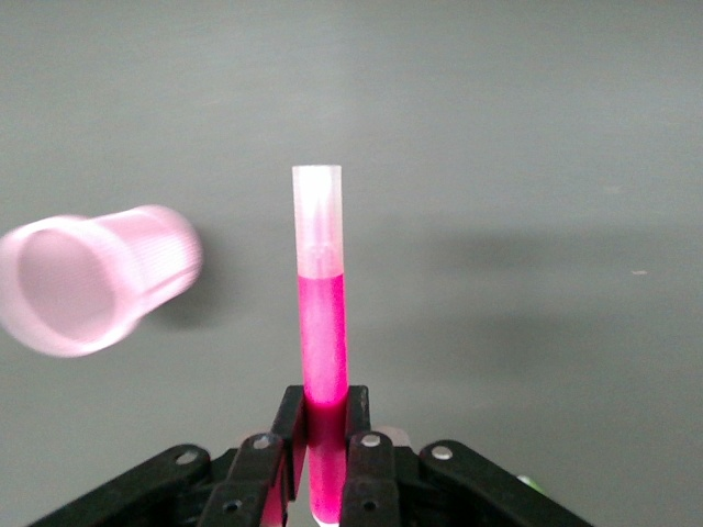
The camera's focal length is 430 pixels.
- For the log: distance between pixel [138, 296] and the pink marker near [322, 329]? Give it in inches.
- 7.3 inches
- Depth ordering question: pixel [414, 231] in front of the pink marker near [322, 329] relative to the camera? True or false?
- false
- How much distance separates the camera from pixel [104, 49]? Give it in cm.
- 32.5 centimeters
